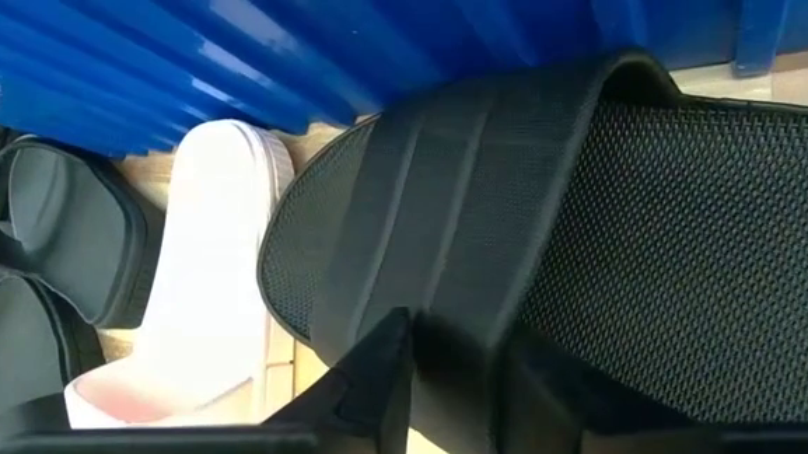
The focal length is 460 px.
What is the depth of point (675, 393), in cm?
11.9
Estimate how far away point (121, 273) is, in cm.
25.6
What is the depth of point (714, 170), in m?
0.122
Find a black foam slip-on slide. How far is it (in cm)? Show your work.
Location: (70, 226)
Edge pixels: (51, 288), (95, 156)
Size in pixels = √((95 − 51)² + (288 − 156)²) = 139 px
Actual size ≈ 9.7 cm
Depth = focal length × actual size ÷ size in pixels = 460 × 9.7 ÷ 139 = 32.1 cm
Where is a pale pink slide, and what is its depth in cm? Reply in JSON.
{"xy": [191, 377], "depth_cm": 20.5}
